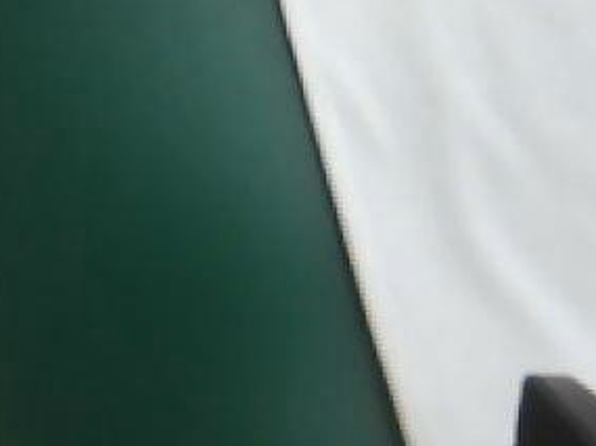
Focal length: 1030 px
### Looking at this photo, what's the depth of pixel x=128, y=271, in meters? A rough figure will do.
It's roughly 0.30 meters from the lens.

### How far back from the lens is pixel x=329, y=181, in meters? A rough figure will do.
About 0.31 meters from the camera.

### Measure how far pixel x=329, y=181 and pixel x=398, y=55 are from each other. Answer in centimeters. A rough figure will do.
About 4 centimeters.

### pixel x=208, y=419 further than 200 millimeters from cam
yes

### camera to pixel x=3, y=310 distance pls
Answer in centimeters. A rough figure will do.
Roughly 30 centimeters from the viewpoint.

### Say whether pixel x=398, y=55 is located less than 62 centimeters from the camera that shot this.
yes

